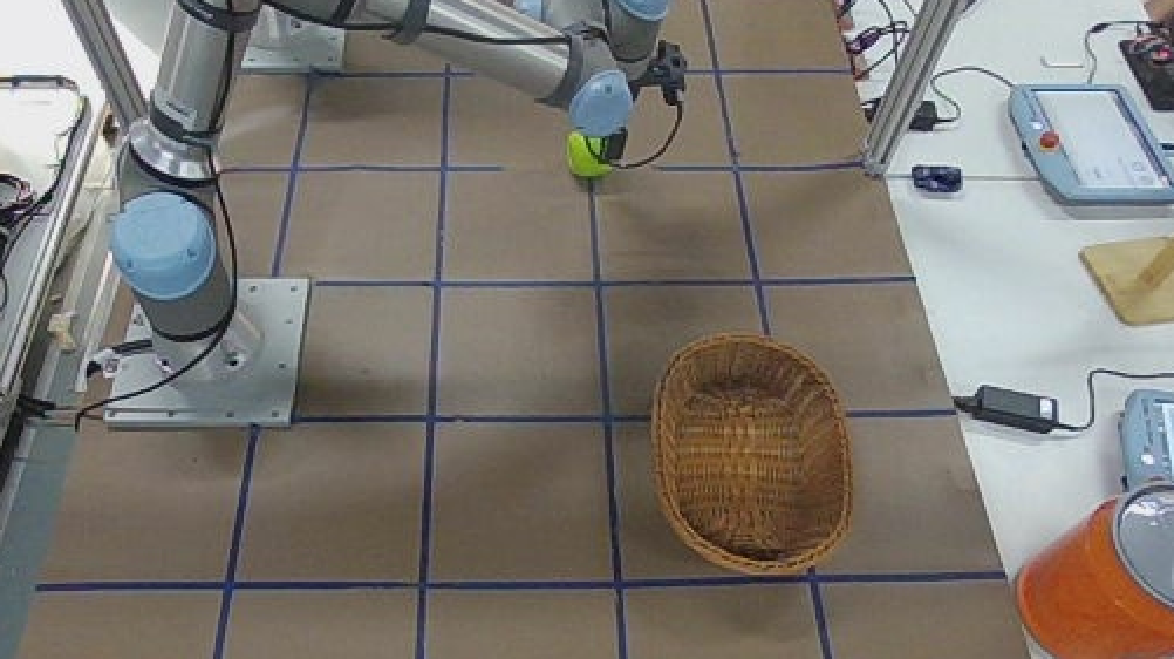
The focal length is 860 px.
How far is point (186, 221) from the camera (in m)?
1.04
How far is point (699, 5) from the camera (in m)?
1.63
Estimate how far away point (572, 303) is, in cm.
128.1
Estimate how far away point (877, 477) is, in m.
1.12
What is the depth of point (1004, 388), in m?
1.27
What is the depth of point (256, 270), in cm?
131.4
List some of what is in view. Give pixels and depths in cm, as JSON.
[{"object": "wicker basket", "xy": [753, 451], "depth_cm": 112.8}, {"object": "orange bucket with grey lid", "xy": [1132, 580], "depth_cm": 92.5}, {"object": "wooden stand", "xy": [1154, 280], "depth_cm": 136.5}, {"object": "small blue device", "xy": [929, 177], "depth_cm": 149.0}, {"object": "black power adapter", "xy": [1025, 411], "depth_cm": 125.3}]
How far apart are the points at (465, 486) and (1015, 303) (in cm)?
93.4
